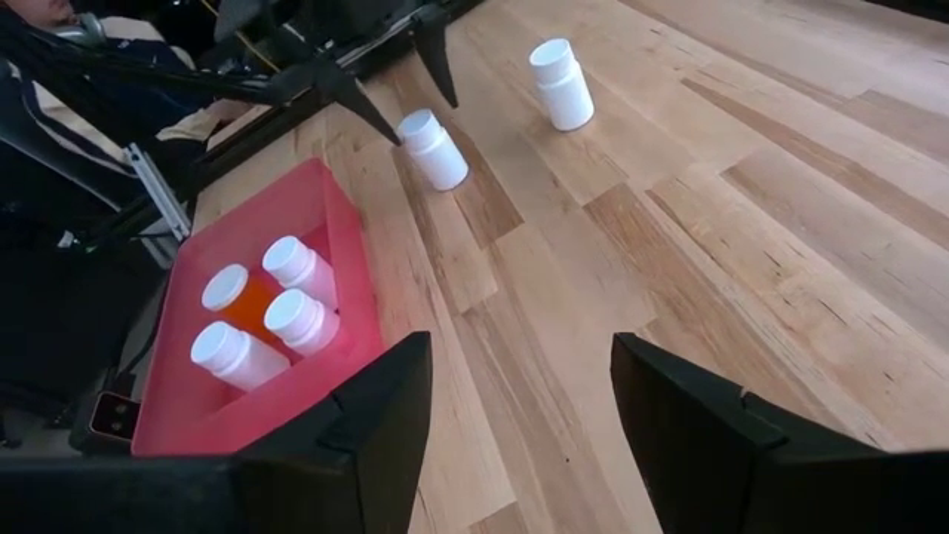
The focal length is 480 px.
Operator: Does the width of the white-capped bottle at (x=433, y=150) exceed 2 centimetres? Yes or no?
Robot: yes
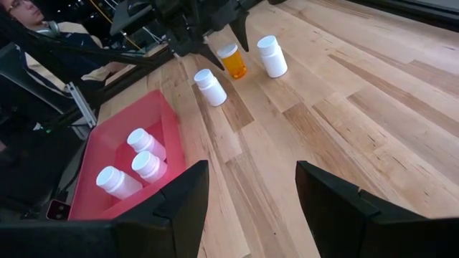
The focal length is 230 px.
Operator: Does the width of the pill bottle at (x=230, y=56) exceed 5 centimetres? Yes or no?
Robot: no
